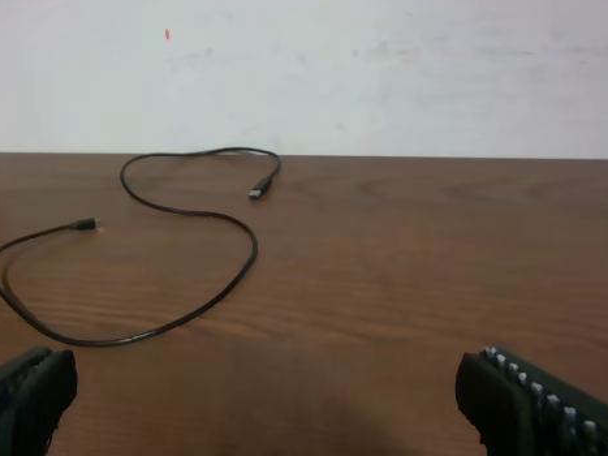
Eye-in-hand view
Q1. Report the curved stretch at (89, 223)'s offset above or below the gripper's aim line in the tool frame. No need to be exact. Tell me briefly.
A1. Move 13 centimeters down.

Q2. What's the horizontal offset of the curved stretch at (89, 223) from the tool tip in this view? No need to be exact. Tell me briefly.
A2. 20 centimeters to the left, roughly.

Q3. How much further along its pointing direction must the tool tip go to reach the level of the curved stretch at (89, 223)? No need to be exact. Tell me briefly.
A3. 34 centimeters along the approach axis.

